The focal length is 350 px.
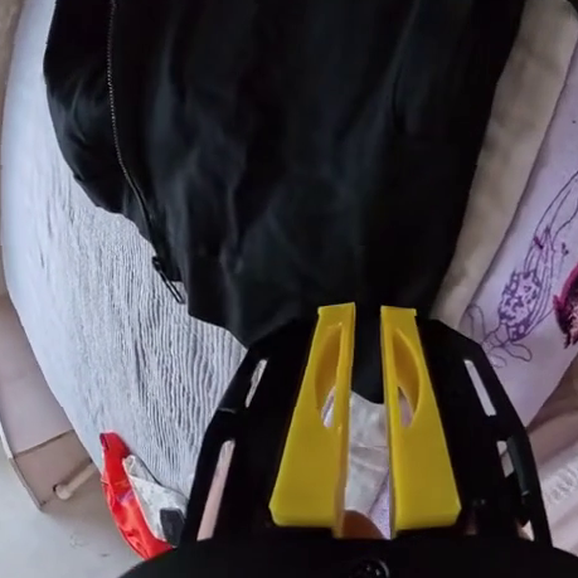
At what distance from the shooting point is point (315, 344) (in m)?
0.103

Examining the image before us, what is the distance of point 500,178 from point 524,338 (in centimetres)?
7.9

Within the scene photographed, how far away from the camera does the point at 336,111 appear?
15.5 centimetres

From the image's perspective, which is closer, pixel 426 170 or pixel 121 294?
pixel 426 170

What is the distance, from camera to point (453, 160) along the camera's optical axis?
5.30 inches

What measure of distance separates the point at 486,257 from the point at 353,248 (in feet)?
0.210

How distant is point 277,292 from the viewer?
0.678 ft

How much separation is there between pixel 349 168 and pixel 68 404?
3.817 ft

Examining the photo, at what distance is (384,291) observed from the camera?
16.9 cm

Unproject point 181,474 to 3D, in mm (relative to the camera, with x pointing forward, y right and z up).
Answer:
(443, -156, -246)

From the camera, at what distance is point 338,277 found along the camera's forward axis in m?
0.178

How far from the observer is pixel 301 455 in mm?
72

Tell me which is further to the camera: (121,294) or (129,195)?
(121,294)

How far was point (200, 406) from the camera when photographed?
1.125 ft

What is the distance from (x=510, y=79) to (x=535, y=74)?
0.45 inches

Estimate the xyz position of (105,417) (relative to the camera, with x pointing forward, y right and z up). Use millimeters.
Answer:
(696, -405, -264)

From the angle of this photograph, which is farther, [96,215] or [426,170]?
[96,215]
